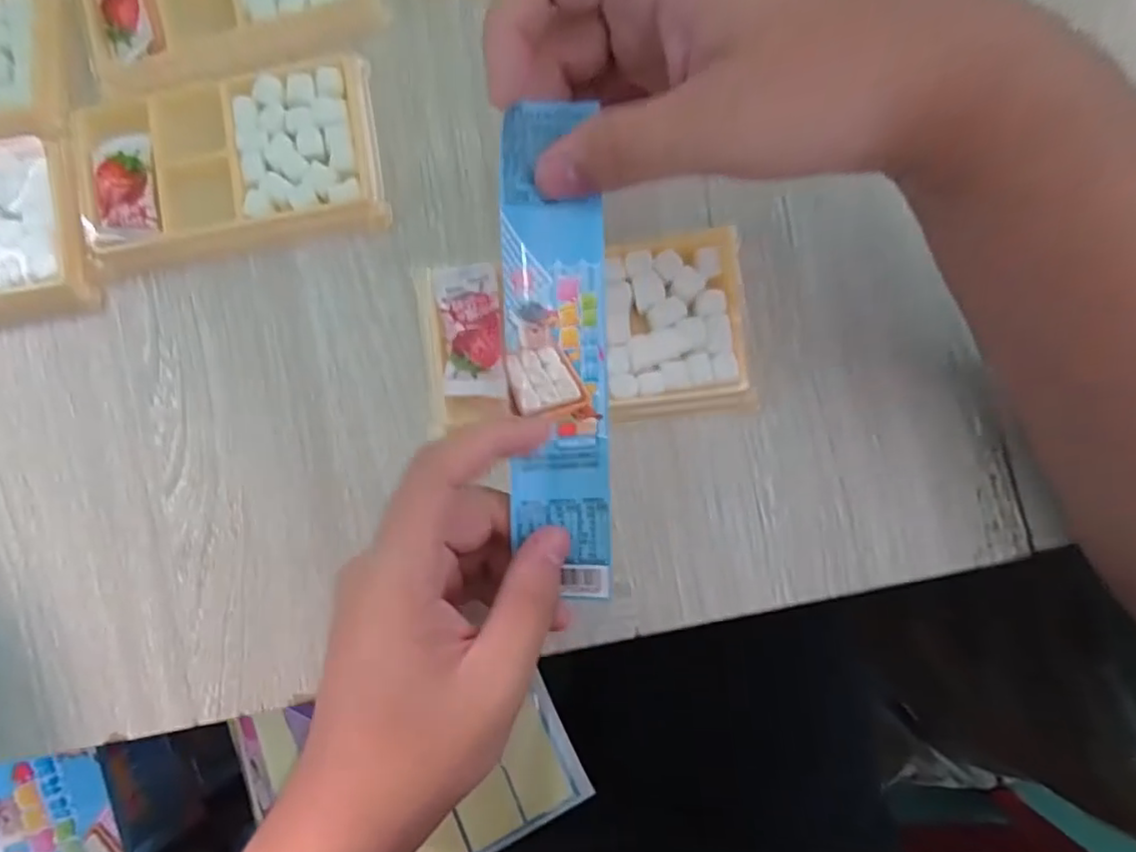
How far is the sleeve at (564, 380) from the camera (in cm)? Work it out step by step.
Edge pixels: (551, 103), (567, 597)
Physical size ≈ 17.1 cm
Size in the image = sqrt((567 - 551)^2 + (597 - 103)^2) = 494 px
Focal length ≈ 640 px
Distance = focal length * physical size / size in the image = 640 * 17.1 / 494 = 22.2 cm
